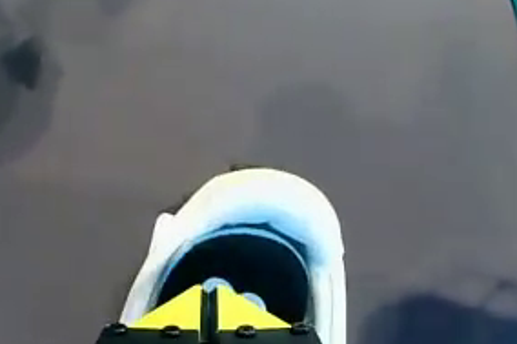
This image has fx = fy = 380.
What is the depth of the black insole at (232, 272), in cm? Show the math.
True size ≈ 4.8 cm
Endpoints: (174, 265), (308, 283)
Size in pixels = sqrt((308 - 174)^2 + (283 - 265)^2) = 135 px
Depth = focal length * true size / size in pixels = 380 * 4.8 / 135 = 13.5 cm
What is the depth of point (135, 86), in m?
0.264
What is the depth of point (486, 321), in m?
0.211
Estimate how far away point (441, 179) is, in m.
0.254
